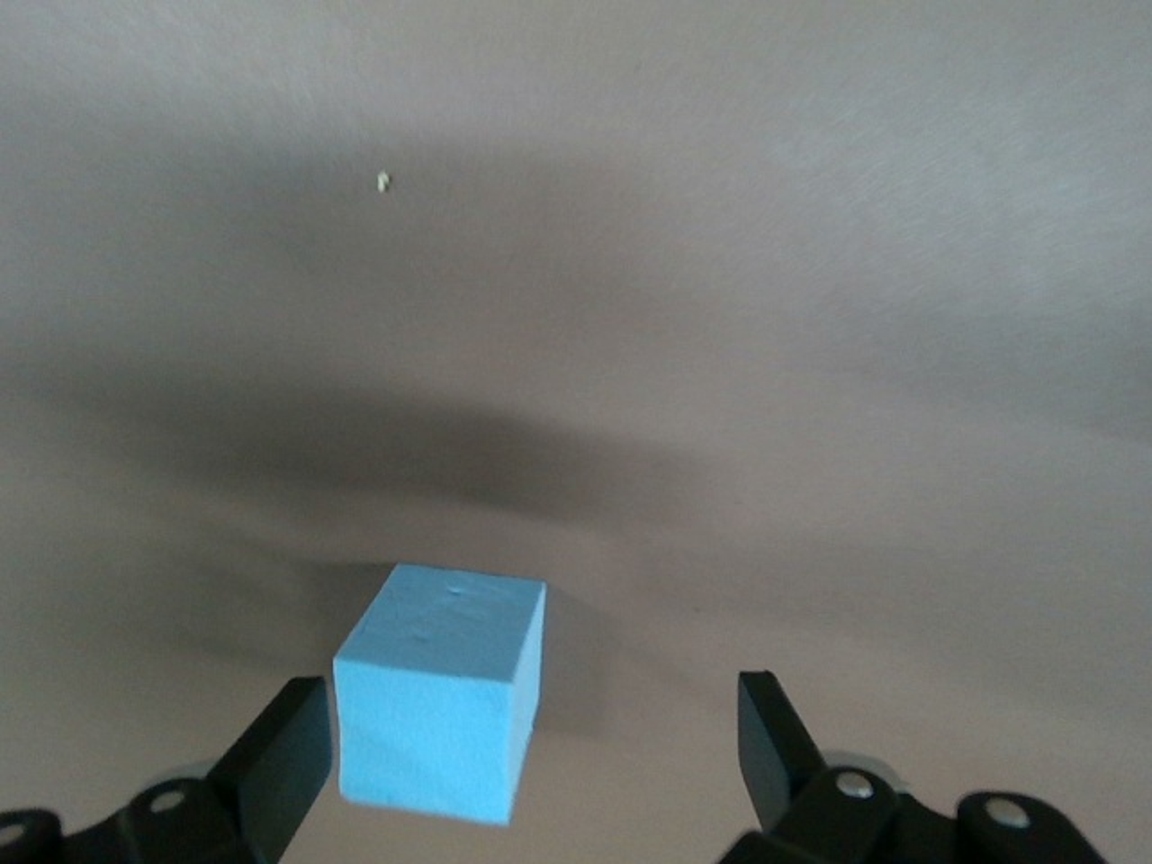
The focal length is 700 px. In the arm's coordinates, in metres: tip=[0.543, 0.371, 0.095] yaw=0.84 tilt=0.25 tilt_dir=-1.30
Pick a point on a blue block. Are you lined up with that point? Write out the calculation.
Blue block: pixel (438, 666)
Where the gripper would land: (583, 512)
Offset right in the picture: about -0.037 m
Offset up in the picture: about -0.025 m
Picture right, in the arm's axes = (cos(yaw), sin(yaw)) = (cos(0.84), sin(0.84)) = (0.667, 0.745)
Picture up, in the arm's axes = (-sin(yaw), cos(yaw)) = (-0.745, 0.667)
Move = offset right * picture right + offset up * picture up = -0.037 * (0.667, 0.745) + (-0.025) * (-0.745, 0.667) = (-0.006, -0.044) m
Target = tip + move = (0.543, 0.371) + (-0.006, -0.044) = (0.537, 0.327) m
Length of the move = sqrt((-0.006)^2 + (-0.044)^2) = 0.044 m
Lined up (within 0.02 m)? 0.044 >= 0.02, so no
